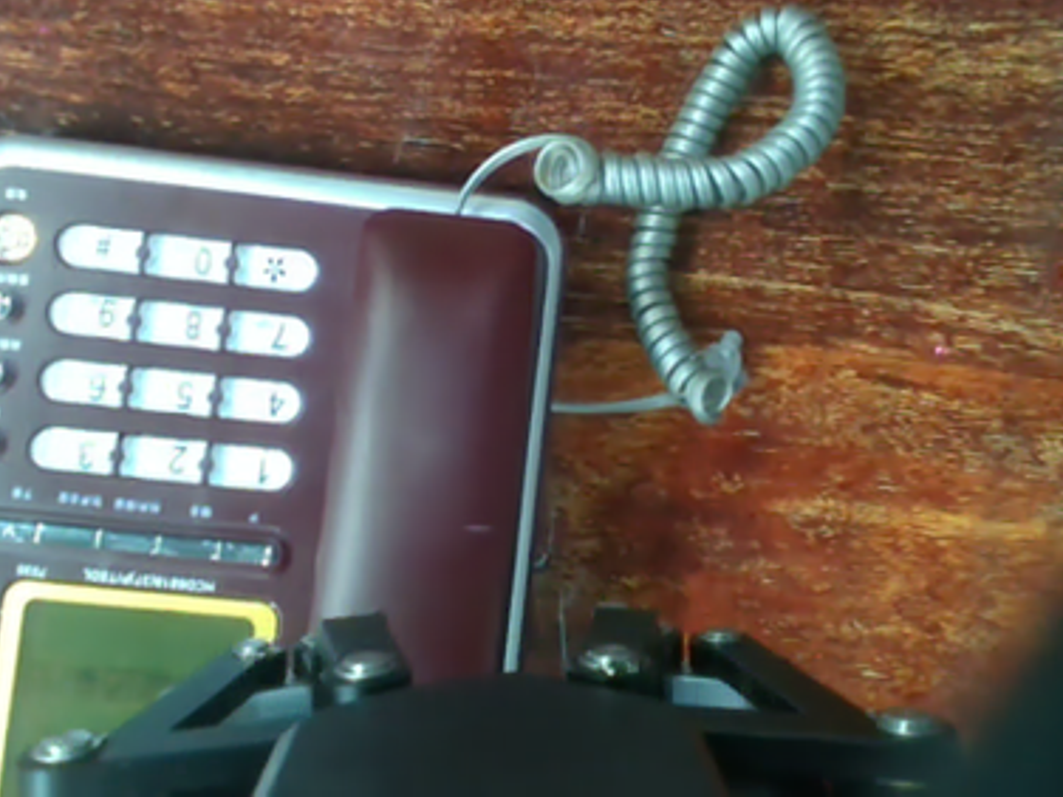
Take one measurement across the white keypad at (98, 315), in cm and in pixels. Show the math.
Actual span ≈ 2.1 cm
Edges: (49, 310), (127, 319)
Apparent span = √((127 - 49)² + (319 - 310)²) = 79 px
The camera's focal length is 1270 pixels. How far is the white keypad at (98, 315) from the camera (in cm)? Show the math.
Distance from the camera = focal length · actual span / apparent span = 1270 · 2.1 / 79 = 33.8 cm
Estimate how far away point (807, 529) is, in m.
0.40
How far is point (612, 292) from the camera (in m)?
0.38
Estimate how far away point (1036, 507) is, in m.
0.40
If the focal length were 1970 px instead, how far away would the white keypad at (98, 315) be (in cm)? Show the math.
Distance from the camera = focal length · actual span / apparent span = 1970 · 2.1 / 79 = 52.4 cm
